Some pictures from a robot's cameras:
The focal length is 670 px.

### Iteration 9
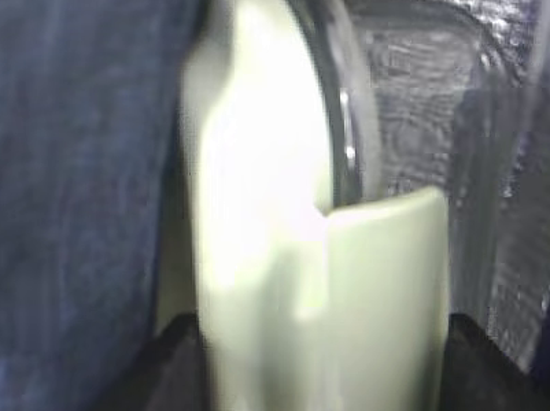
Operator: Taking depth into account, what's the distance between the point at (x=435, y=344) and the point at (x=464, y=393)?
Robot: about 0.8 centimeters

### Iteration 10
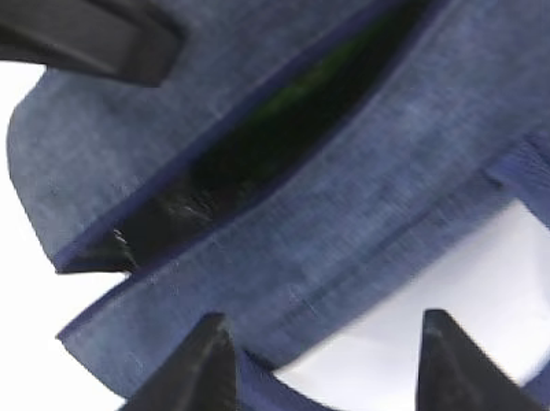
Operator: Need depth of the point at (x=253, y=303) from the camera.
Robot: about 19.9 centimeters
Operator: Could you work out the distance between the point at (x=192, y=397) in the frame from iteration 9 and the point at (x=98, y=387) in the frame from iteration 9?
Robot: about 1.4 centimeters
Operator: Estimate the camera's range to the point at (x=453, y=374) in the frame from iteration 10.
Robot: about 9.2 centimeters
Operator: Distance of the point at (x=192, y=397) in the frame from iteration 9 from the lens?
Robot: about 10.2 centimeters
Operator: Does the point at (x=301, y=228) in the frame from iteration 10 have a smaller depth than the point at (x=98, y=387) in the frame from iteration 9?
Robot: nope
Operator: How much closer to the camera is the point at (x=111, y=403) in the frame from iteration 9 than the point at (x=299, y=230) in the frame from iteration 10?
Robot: 10.6 centimeters
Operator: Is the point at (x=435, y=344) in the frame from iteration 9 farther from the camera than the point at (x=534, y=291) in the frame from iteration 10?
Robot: nope
